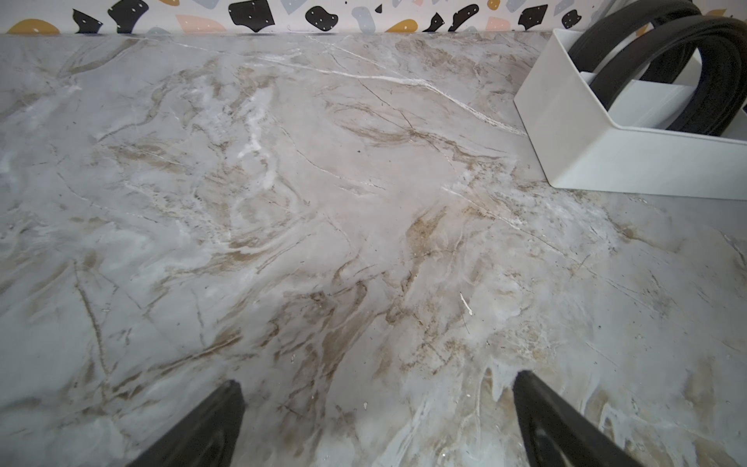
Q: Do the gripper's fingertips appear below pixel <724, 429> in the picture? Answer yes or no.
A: no
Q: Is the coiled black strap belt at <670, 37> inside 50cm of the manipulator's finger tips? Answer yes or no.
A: yes
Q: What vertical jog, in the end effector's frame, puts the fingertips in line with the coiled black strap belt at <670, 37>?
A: 13.5cm up
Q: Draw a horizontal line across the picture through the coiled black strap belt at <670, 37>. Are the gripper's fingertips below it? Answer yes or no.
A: yes
